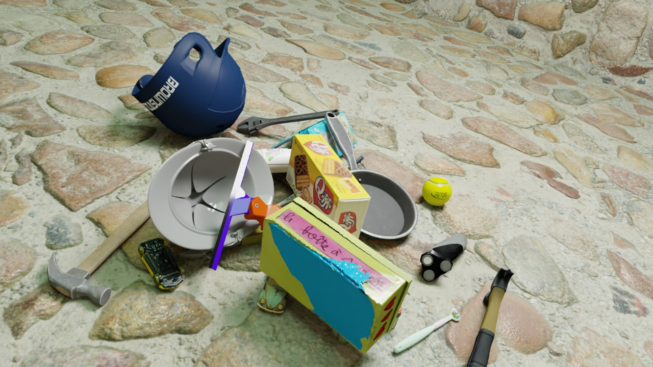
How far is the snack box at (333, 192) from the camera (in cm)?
88.7
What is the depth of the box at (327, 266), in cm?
69.1
